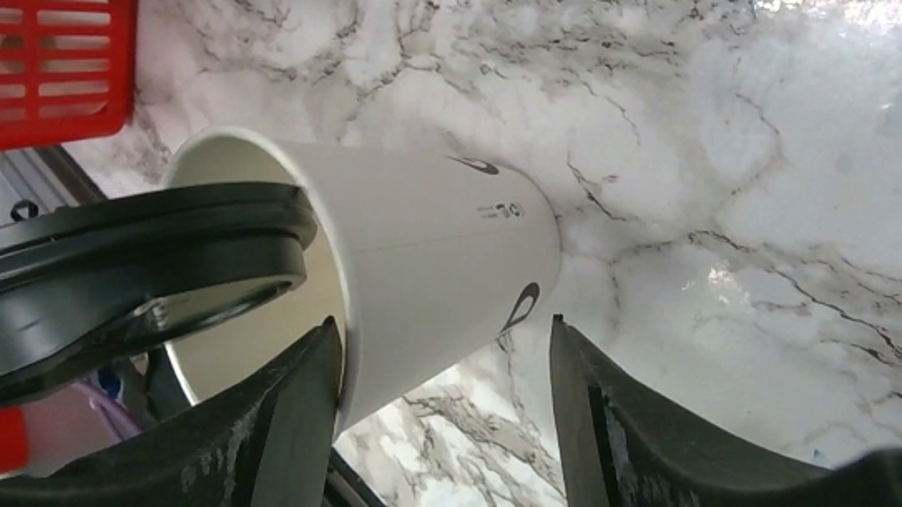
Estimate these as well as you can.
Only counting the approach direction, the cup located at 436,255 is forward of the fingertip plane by 3 cm.
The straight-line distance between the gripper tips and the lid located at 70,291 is 8 cm.
